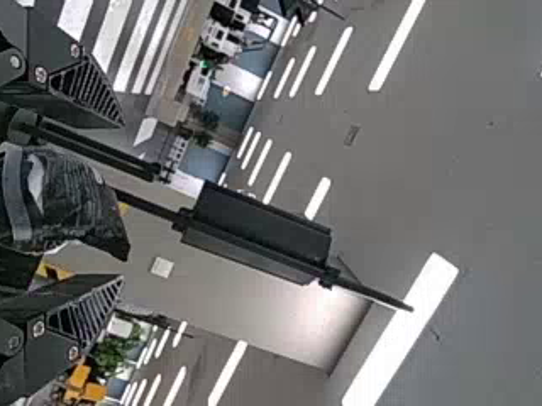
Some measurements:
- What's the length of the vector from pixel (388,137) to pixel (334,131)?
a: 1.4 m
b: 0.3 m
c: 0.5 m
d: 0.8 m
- a
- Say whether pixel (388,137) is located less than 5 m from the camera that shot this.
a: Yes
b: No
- a
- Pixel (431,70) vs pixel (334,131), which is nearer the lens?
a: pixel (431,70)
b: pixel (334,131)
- a
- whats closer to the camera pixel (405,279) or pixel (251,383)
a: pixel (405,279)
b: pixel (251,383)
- a
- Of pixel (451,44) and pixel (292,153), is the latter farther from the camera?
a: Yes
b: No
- a
